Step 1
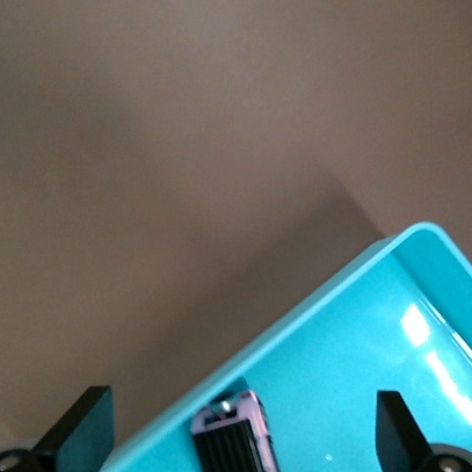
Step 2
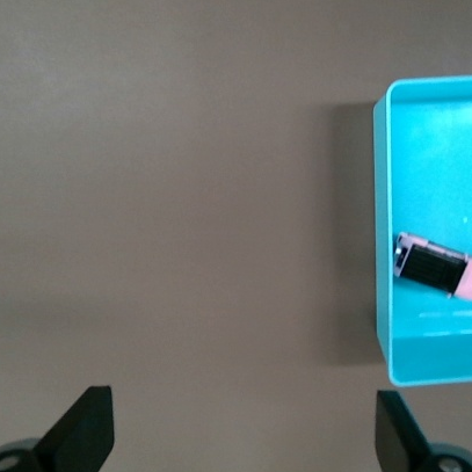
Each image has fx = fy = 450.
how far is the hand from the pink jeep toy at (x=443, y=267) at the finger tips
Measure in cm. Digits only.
40.5
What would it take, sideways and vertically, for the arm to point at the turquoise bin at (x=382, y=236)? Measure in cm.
right by 13.0 and up by 2.0
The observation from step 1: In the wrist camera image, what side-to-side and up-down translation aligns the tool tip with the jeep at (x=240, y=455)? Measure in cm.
left by 1.4 and down by 11.0
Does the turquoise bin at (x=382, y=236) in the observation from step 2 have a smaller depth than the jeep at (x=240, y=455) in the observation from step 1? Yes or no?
No.
